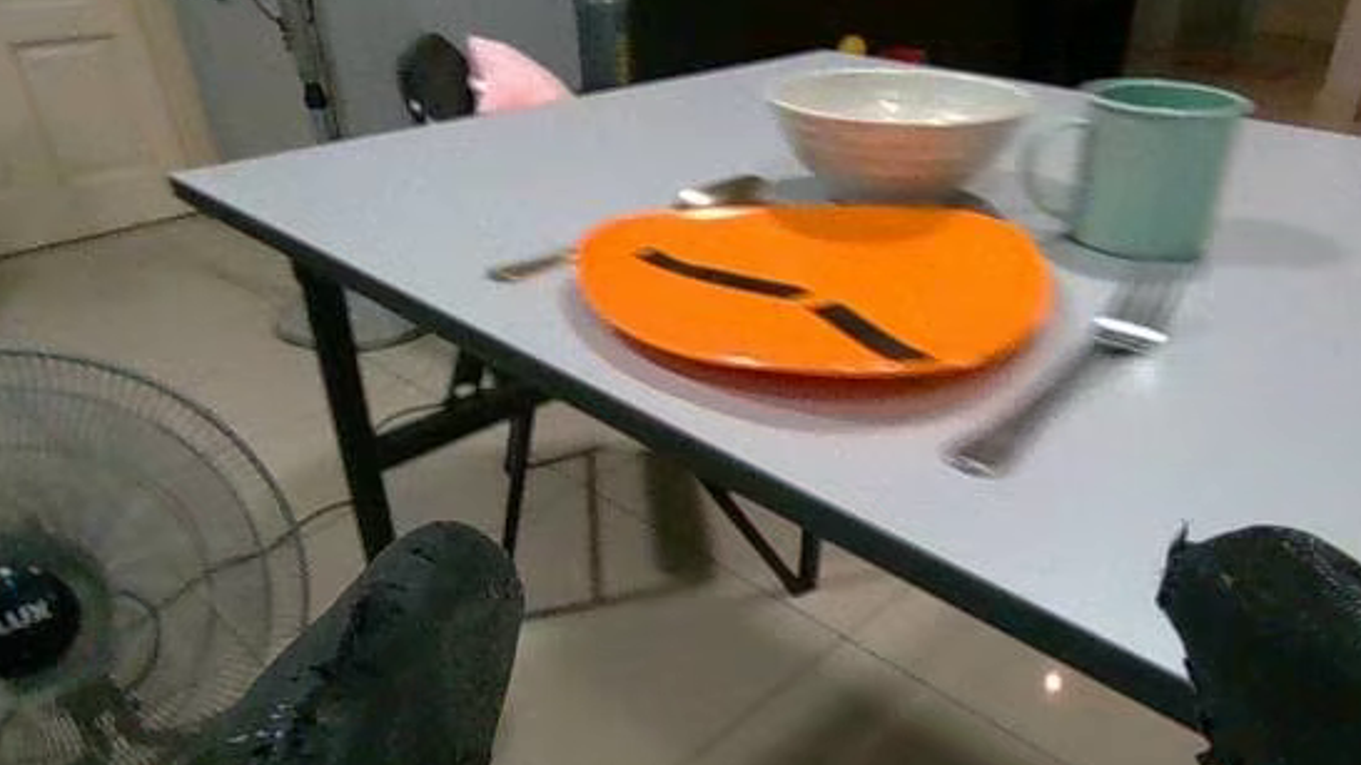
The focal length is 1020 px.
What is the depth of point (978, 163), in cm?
54.2
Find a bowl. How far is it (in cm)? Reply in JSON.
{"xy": [950, 130], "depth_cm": 51.1}
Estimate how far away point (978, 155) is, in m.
0.537
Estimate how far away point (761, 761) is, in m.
1.060
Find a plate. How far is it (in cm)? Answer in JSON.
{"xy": [828, 290], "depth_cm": 46.0}
